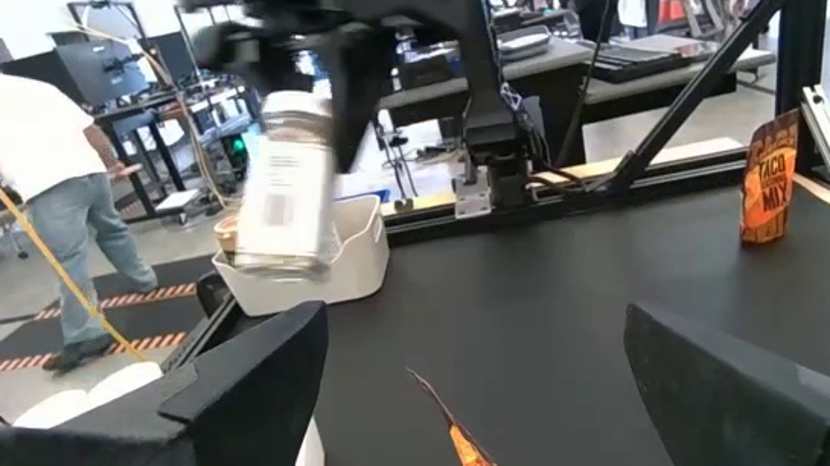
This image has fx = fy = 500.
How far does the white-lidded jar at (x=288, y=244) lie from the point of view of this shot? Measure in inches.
I'd estimate 9.8 in.
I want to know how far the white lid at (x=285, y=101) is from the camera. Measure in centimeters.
About 27.9 cm.
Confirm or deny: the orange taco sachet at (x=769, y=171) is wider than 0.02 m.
Yes.
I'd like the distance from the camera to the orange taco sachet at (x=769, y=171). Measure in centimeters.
47.3 cm from the camera.
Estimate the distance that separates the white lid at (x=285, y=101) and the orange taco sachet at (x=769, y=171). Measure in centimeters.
About 45.3 cm, straight-line.
